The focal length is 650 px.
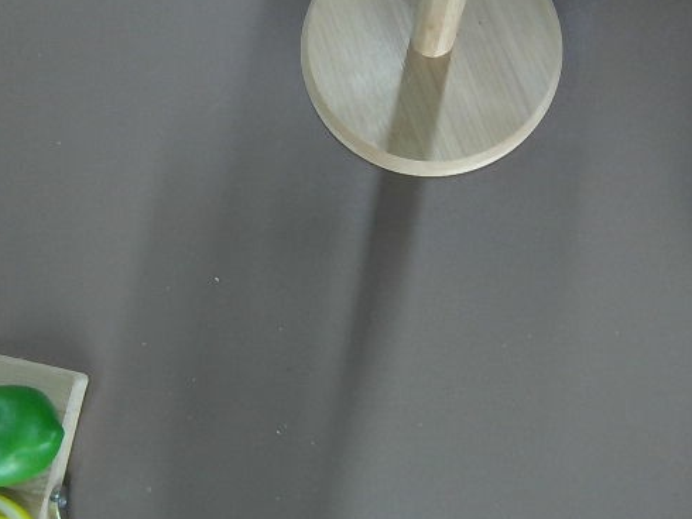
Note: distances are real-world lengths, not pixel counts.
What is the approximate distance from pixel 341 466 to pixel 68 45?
0.958ft

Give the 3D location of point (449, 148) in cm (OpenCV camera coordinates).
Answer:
(5.8, -6.2, 36.7)

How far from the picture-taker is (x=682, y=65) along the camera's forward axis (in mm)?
381

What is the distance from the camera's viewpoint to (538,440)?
0.349 metres

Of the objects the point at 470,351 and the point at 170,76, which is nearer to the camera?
the point at 470,351

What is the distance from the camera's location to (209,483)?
0.351 metres

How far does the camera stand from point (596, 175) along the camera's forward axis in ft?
1.221

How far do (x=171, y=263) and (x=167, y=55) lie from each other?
4.89 inches

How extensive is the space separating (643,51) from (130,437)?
0.366m

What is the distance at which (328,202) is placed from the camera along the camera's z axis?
0.374 metres

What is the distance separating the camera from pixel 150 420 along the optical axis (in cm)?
35.7

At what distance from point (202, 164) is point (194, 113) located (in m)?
0.031

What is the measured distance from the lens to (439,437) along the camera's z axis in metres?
0.351

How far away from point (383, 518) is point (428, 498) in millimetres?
26

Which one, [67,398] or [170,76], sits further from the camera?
[170,76]

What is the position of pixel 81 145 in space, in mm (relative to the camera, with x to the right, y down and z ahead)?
(-154, -66, 384)

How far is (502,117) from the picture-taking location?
0.369 m

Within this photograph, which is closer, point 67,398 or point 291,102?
point 67,398

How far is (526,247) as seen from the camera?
36.7 centimetres

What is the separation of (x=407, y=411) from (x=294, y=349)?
71 mm

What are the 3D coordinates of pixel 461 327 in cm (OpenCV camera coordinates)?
(6.4, 3.8, 36.1)
